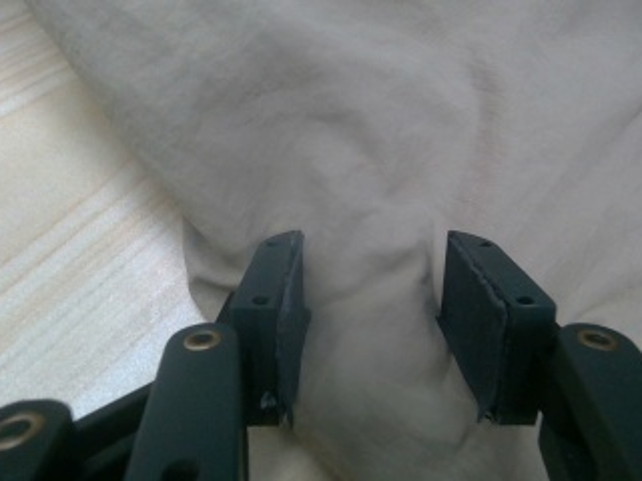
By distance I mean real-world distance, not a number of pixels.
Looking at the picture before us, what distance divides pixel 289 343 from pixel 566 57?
0.154 m

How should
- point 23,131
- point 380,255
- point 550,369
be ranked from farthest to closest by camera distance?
point 23,131 > point 380,255 > point 550,369

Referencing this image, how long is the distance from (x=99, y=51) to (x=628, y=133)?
17.0 centimetres

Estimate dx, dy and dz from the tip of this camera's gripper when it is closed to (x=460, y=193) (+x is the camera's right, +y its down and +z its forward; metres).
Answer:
(0.024, -0.020, 0.001)

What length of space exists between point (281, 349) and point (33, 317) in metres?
0.070

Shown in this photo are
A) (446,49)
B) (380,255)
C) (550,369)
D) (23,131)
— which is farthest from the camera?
(446,49)

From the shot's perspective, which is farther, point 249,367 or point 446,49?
point 446,49

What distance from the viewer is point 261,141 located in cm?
10.7

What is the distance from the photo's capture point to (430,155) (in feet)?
0.380

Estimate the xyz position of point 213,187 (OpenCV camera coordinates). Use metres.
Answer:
(-0.025, -0.012, 0.102)

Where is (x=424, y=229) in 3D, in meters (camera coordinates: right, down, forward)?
(0.024, -0.003, 0.102)

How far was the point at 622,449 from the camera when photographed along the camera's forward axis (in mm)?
47

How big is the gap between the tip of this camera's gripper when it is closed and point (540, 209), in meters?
0.052

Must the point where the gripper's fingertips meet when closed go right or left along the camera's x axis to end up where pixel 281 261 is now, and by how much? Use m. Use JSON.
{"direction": "left", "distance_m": 0.020}

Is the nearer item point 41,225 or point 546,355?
point 546,355

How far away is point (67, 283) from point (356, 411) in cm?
7.7

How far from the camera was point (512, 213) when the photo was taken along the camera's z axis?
0.382ft

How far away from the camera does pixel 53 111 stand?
127 millimetres

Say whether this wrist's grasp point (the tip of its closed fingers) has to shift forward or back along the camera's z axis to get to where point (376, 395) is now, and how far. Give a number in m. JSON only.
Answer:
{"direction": "back", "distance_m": 0.028}

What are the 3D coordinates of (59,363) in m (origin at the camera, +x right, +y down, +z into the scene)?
(-0.060, 0.029, 0.102)

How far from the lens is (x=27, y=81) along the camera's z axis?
13.0 centimetres

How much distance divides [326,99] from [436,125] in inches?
1.28

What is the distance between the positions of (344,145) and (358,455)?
0.070 meters

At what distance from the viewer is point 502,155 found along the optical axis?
12.7cm

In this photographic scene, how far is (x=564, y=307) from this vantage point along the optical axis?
0.109 meters

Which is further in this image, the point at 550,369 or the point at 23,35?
the point at 23,35

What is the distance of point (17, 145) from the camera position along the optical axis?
122mm
